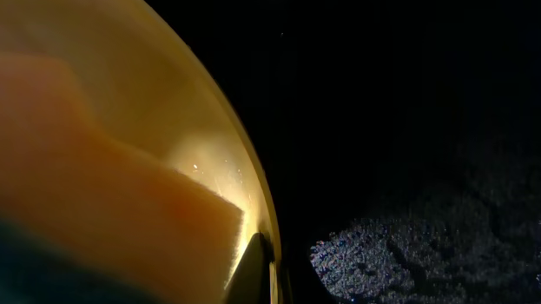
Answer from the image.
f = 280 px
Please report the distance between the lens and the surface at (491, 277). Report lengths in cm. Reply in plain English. The picture puts the surface at (491, 277) at a depth of 9.4 centimetres.
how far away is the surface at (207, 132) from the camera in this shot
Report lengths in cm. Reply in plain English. The surface at (207, 132) has a depth from the camera of 9.1 centimetres.
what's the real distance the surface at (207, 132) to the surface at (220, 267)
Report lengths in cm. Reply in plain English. The estimated distance from the surface at (220, 267) to the surface at (207, 132) is 5.5 centimetres.
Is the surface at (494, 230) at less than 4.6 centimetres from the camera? No.
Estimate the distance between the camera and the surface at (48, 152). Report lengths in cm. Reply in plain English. The range from the camera to the surface at (48, 152) is 10.8 centimetres.
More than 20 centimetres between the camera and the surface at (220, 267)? No.
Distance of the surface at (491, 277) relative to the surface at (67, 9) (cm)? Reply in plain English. The distance from the surface at (67, 9) to the surface at (491, 277) is 15.8 centimetres.
